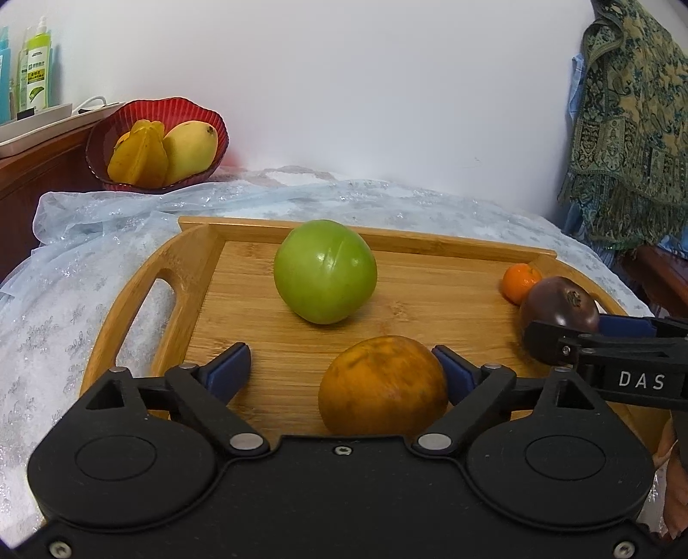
Can you tell me whether the red bowl at pixel (173, 111) or the brownish-orange fruit at pixel (385, 385) is closer to the camera?
Options: the red bowl | the brownish-orange fruit

the brownish-orange fruit

Can you tell me whether the wooden tray at pixel (438, 286) or the green fruit at pixel (326, 268) is closer to the camera?
Options: the wooden tray | the green fruit

the green fruit

What's the green fruit at pixel (326, 268)'s width?
Options: 10 centimeters | 6 centimeters

6 centimeters

Please compute the straight-line distance between the brownish-orange fruit at pixel (385, 385) and the wooden tray at pixel (438, 286).
Options: 16 centimeters | 69 centimeters | 33 centimeters | 145 centimeters

16 centimeters

